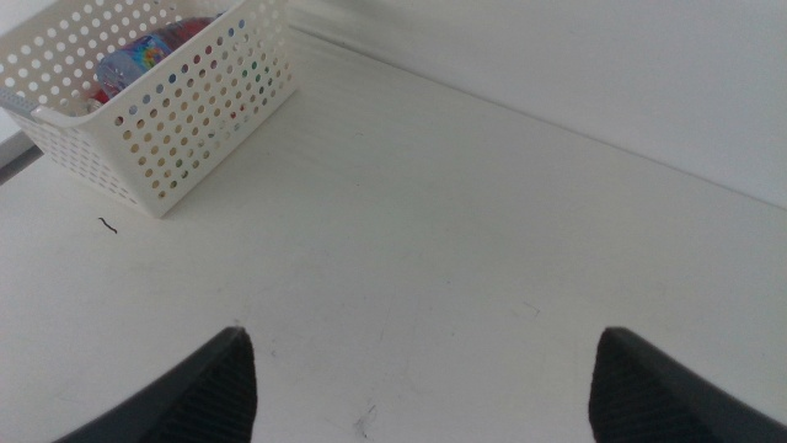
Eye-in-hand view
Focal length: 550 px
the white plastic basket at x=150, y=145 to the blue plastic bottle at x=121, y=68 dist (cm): 15.5
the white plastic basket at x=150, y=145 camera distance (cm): 49.8
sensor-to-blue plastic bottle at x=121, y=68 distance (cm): 59.6
